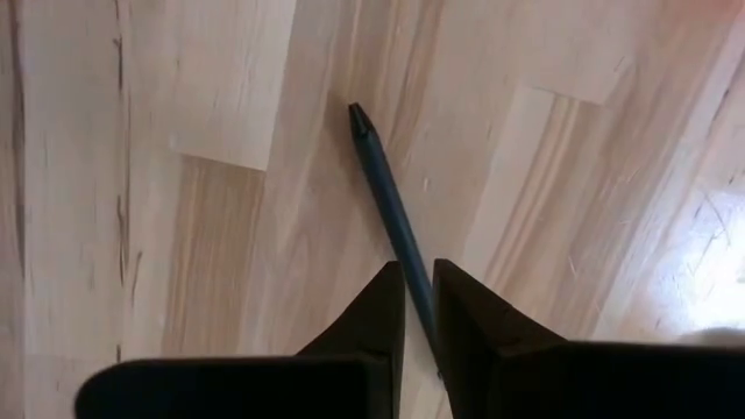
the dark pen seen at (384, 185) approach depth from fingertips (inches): 1.9
